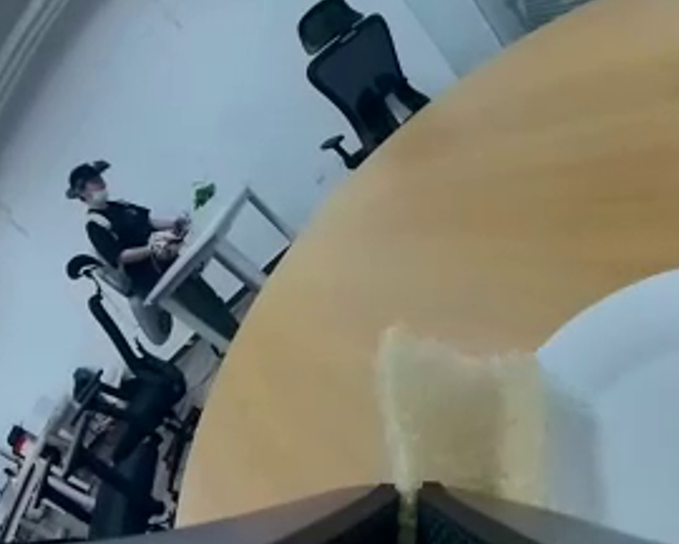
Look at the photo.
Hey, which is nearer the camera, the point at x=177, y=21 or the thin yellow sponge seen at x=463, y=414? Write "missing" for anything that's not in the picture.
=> The thin yellow sponge seen at x=463, y=414.
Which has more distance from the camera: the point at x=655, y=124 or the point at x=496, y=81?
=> The point at x=496, y=81.
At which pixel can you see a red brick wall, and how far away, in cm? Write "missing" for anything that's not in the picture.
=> missing
